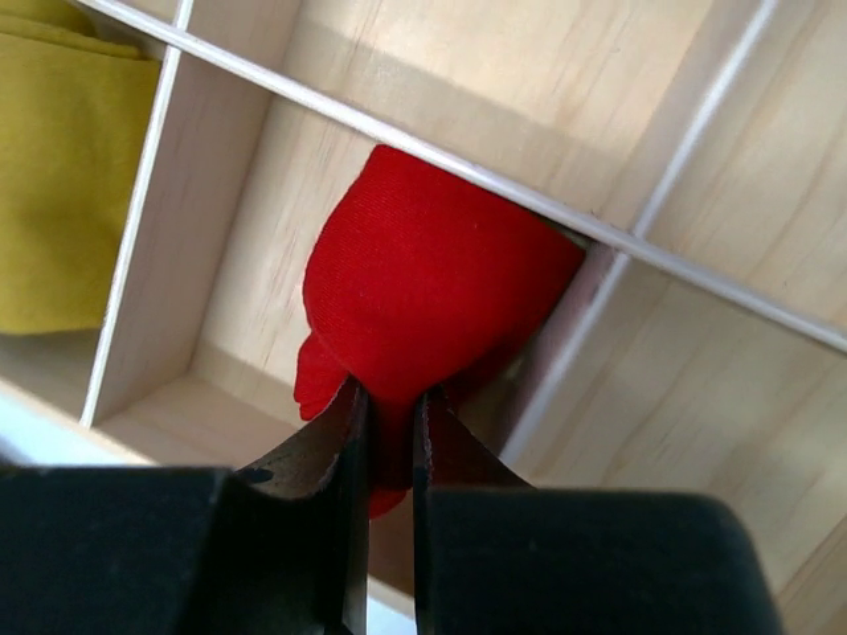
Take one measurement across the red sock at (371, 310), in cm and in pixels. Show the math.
Actual span ≈ 6.1 cm
Edges: (307, 268), (481, 384)
Apparent span = √((481 − 307)² + (384 − 268)²) = 209 px
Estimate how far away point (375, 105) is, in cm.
15.3
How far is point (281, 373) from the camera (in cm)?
18.3
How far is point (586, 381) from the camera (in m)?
0.16
